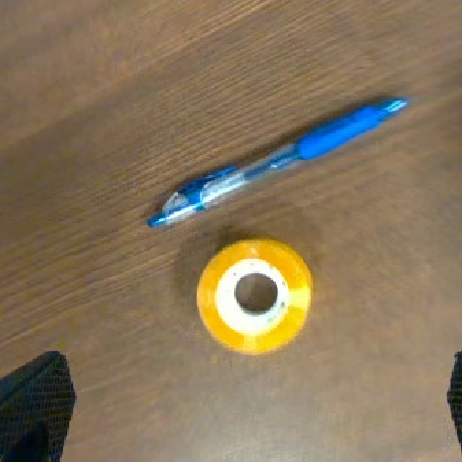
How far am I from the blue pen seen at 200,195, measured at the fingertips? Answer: Approx. 0.145 m
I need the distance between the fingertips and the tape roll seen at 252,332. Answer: Approx. 0.125 m
